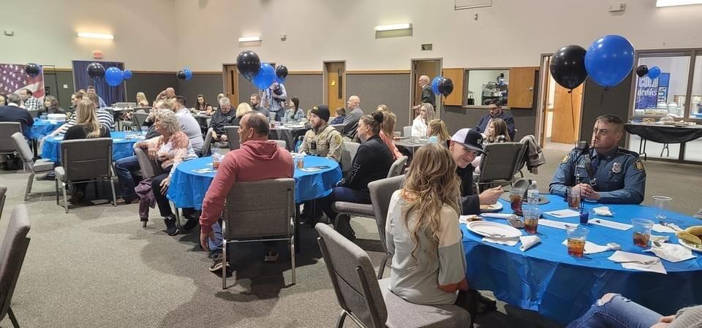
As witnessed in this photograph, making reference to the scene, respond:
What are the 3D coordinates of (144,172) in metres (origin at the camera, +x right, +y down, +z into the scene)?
(-2.12, 0.08, 4.62)

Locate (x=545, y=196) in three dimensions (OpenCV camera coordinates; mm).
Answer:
(1370, 232, 3178)

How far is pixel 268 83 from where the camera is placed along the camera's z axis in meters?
9.43

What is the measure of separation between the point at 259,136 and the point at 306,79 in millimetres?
11209

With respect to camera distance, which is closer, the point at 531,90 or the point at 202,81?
the point at 531,90

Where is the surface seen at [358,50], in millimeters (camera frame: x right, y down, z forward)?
(219, -3248, 12820)

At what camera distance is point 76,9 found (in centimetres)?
1473

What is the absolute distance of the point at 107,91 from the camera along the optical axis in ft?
52.5

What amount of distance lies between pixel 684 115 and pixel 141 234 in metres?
9.94

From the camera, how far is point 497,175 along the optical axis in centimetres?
546

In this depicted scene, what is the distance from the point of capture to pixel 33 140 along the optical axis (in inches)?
324

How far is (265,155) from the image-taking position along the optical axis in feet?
10.6

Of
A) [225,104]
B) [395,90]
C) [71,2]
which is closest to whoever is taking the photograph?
[225,104]

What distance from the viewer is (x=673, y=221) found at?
8.61ft

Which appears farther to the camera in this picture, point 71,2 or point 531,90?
point 71,2

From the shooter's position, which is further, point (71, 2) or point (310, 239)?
point (71, 2)

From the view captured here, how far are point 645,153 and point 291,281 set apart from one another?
8.69 m

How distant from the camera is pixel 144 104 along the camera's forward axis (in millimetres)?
12320

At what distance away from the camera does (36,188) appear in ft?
21.4

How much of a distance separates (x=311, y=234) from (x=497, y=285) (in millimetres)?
2694

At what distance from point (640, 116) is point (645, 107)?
139 cm

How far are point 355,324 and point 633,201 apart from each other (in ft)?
6.67

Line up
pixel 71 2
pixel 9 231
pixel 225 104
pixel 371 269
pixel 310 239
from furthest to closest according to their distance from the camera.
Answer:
pixel 71 2
pixel 225 104
pixel 310 239
pixel 9 231
pixel 371 269
